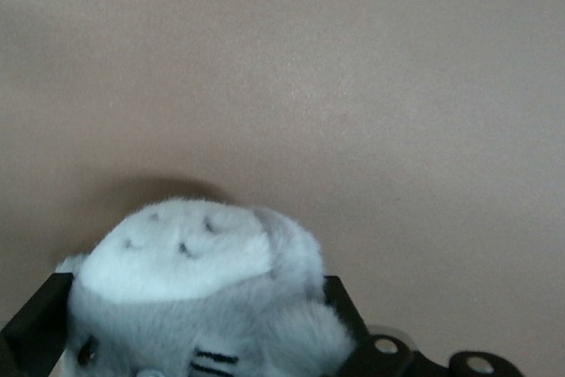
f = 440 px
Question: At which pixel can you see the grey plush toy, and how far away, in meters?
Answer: (198,313), 0.118m

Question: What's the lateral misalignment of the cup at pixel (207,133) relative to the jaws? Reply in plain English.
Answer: No cup in view, so I can't say.

